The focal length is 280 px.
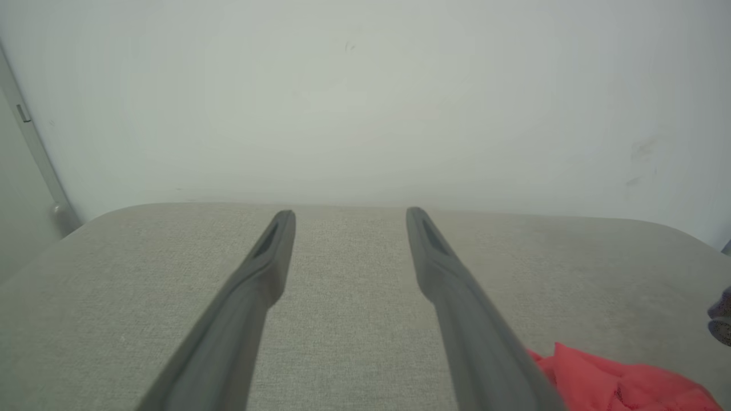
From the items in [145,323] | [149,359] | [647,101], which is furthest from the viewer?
[647,101]

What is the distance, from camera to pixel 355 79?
0.552m

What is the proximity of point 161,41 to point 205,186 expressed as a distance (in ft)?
0.979

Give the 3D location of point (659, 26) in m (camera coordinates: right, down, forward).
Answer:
(0.606, -0.347, 0.532)

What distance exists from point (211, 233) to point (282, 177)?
0.267 metres

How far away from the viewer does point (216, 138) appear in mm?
595

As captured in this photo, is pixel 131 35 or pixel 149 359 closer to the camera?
pixel 149 359

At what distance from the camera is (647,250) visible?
0.423m

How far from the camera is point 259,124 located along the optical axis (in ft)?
1.915

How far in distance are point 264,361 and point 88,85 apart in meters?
0.662

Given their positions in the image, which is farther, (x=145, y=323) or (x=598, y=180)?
(x=598, y=180)

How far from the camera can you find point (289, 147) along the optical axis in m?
0.608

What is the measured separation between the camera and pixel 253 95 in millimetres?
557

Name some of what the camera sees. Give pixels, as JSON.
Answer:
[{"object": "garment", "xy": [605, 382]}]

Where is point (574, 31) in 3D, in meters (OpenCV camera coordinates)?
(0.414, -0.323, 0.533)

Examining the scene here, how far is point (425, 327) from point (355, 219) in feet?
0.700

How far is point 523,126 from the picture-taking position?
0.612 meters

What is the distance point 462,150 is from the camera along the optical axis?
0.630m
